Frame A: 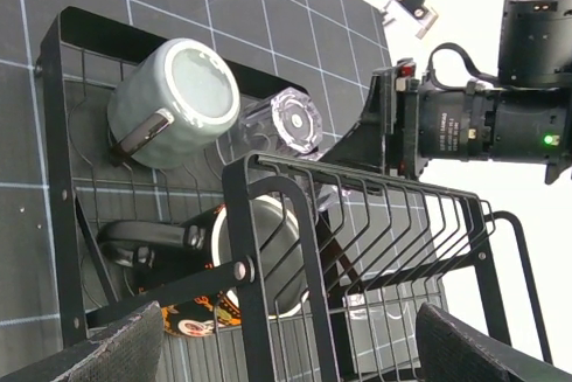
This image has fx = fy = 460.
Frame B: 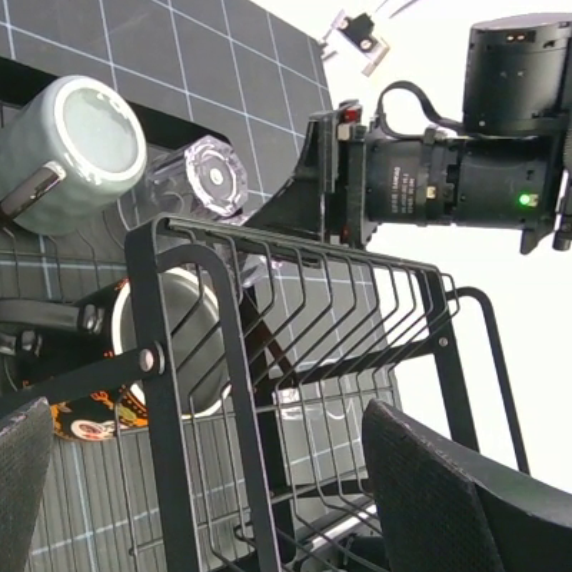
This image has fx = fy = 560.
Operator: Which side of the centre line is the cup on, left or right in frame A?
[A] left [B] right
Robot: [A]
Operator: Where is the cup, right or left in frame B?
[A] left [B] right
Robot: [A]
